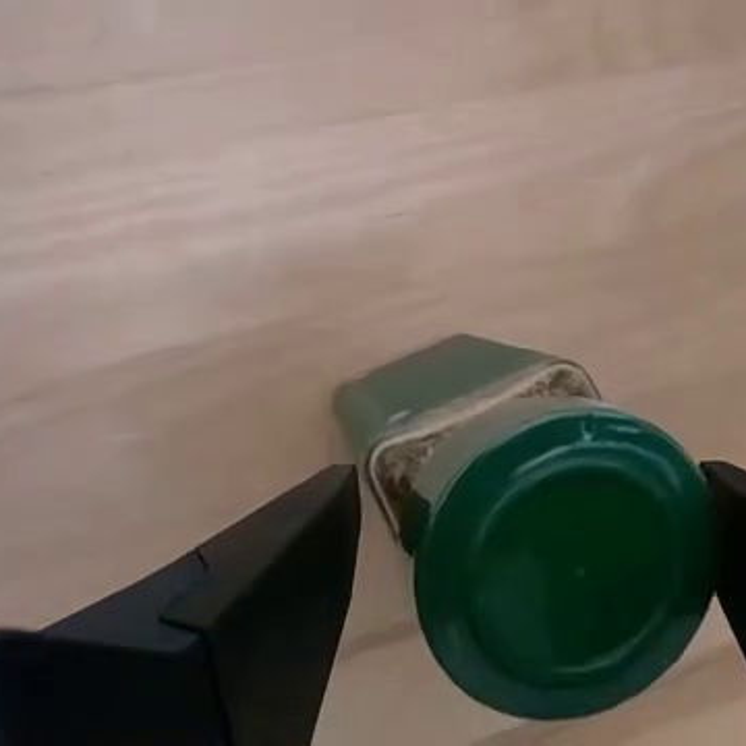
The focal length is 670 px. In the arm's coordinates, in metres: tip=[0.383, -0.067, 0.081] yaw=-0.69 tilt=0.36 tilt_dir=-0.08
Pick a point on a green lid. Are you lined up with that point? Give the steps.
Green lid: pixel (560, 560)
Spot straight below the gripper: (519, 497)
Error right in the image ≈ -0.003 m
Error up in the image ≈ -0.001 m
Image right, in the arm's axes = (cos(yaw), sin(yaw)) = (cos(-0.69), sin(-0.69)) = (0.771, -0.637)
Image up, in the arm's axes = (-sin(yaw), cos(yaw)) = (0.637, 0.771)
Move = error right × image right + error up × image up = -0.003 × (0.771, -0.637) + (-0.001) × (0.637, 0.771) = (-0.003, 0.001) m
Target = tip + move = (0.383, -0.067) + (-0.003, 0.001) = (0.380, -0.066) m
Length of the move = √((-0.003)² + 0.001²) = 0.003 m
Lined up (within 0.02 m)? 0.003 < 0.02, so yes
